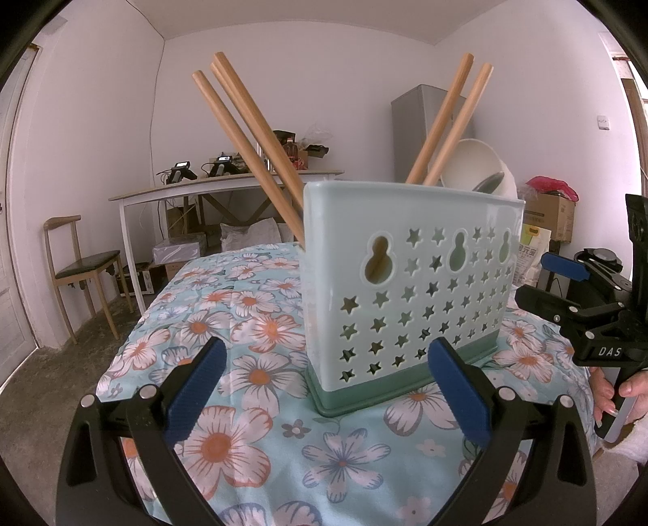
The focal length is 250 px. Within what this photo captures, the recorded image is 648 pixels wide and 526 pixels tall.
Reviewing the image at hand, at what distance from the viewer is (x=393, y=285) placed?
131 millimetres

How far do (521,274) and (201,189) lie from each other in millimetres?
1878

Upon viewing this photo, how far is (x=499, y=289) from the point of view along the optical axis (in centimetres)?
17.1

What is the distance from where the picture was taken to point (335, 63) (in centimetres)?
193.2

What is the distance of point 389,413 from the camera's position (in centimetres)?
13.7

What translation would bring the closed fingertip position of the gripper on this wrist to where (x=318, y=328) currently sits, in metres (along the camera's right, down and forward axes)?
(-0.003, -0.004, 0.001)

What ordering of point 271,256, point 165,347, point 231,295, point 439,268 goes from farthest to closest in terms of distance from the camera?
point 271,256 → point 231,295 → point 165,347 → point 439,268

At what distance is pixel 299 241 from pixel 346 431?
0.381 ft

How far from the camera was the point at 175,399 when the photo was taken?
0.202ft

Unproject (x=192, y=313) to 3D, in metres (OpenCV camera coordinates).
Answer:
(-0.147, 0.047, 0.245)

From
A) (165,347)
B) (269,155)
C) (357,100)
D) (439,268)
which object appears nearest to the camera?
(269,155)

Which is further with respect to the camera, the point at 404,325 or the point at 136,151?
the point at 136,151

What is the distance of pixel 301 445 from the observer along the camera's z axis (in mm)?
116

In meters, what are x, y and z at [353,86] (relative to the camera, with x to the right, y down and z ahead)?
(0.293, -1.909, 2.043)

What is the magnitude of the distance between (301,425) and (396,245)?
120 mm

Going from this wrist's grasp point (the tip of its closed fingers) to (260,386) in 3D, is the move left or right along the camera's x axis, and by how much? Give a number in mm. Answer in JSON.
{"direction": "left", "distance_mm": 46}

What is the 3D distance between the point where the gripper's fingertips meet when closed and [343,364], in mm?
24

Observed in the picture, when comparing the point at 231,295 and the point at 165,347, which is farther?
the point at 231,295

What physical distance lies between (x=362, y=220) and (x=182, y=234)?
1.782 meters

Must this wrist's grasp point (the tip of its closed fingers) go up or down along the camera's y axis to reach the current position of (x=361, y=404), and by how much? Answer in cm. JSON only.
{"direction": "down", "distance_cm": 5.3}

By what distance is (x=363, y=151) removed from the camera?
2.275 metres

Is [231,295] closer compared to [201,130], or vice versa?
[231,295]

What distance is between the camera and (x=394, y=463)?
99 mm

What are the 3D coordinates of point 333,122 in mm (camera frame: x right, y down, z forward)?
(88, -1463, 2139)

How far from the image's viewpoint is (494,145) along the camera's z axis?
5.432ft

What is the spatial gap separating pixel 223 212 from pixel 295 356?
81.23 inches

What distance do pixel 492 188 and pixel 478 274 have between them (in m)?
0.063
